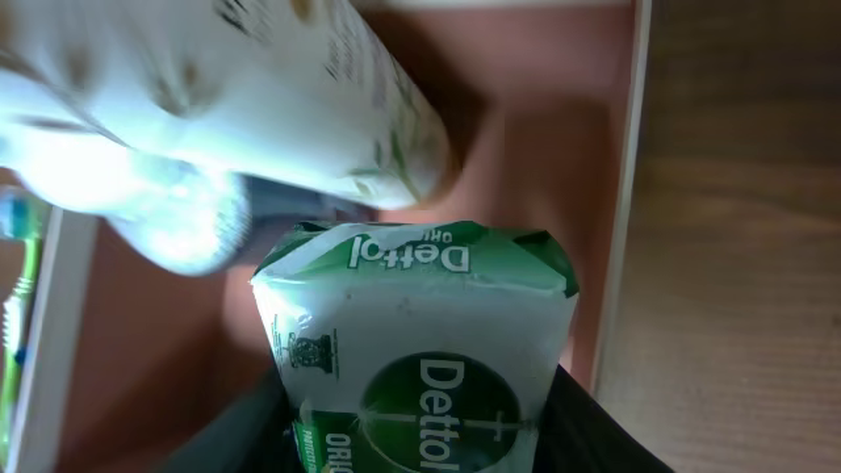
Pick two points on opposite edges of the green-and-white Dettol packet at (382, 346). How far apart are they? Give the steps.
Real size ≈ 4.8 cm
Endpoints: (271, 346), (561, 346)
Apparent size = 561 - 271 = 290 px
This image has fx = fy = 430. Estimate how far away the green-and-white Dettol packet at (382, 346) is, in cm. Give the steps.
Depth = focal length * real size / apparent size = 430 * 4.8 / 290 = 7.1 cm
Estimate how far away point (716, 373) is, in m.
0.17
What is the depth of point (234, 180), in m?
0.11
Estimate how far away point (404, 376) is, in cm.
7.2
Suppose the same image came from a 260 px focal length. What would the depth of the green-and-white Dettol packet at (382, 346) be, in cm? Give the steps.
Depth = focal length * real size / apparent size = 260 * 4.8 / 290 = 4.3 cm
